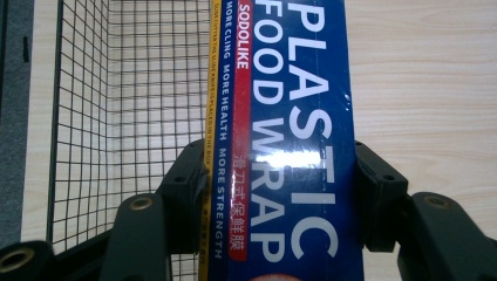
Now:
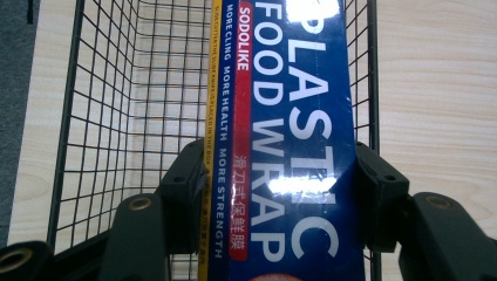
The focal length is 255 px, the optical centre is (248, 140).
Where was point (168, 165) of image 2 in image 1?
[145, 173]
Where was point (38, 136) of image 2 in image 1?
[37, 160]
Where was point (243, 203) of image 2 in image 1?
moved
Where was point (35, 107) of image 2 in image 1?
[34, 138]
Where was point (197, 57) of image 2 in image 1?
[157, 86]
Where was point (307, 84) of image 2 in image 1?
moved
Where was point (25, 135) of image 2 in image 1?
[27, 160]
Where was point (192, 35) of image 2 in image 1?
[152, 68]
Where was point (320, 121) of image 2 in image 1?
moved
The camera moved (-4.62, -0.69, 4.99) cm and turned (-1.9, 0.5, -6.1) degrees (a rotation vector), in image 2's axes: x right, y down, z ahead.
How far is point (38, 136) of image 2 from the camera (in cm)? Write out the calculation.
Match in image 1: (37, 160)
Lens distortion: small
Without the rotation = (37, 160) rotated by (1.9, -0.5, 6.1) degrees = (33, 129)
Disparity in y = 129 − 136 = -7 px, too small to triangulate
Depth ≈ 18.6 cm
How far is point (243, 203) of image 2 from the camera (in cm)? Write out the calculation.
Match in image 1: it moved, so can't triangulate
Depth ≈ 7.8 cm
